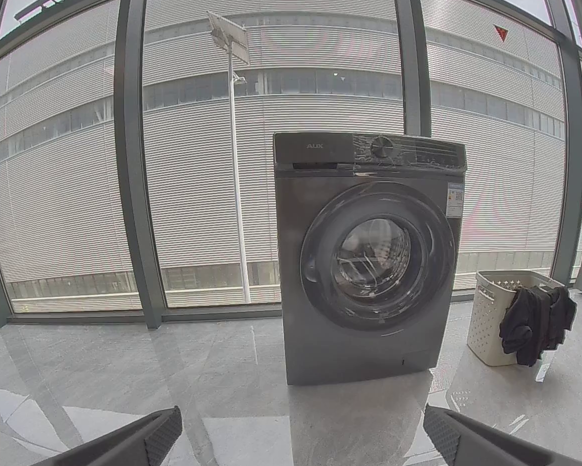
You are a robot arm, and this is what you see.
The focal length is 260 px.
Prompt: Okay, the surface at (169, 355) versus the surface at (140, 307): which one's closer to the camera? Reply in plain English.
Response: In this photo, of the surface at (169, 355) and the surface at (140, 307), the one closer to the camera is the surface at (169, 355).

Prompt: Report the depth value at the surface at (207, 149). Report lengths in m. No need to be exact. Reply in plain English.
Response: In this image, the depth of the surface at (207, 149) is roughly 1.32m.

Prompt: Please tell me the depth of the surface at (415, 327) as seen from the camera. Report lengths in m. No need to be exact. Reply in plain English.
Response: The photo places the surface at (415, 327) at a depth of 0.80m.

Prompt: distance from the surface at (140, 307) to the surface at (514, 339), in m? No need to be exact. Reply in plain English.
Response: The surface at (514, 339) lies at a distance from the surface at (140, 307) of about 1.89m.

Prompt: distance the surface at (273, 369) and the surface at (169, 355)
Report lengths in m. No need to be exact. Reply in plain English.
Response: The estimated distance from the surface at (169, 355) to the surface at (273, 369) is 0.51m.

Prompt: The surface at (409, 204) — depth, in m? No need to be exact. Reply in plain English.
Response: The surface at (409, 204) lies at roughly 0.73m from the camera.

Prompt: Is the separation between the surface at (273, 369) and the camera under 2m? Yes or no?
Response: yes

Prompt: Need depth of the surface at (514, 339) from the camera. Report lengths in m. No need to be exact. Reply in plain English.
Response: The surface at (514, 339) lies at roughly 0.68m from the camera.

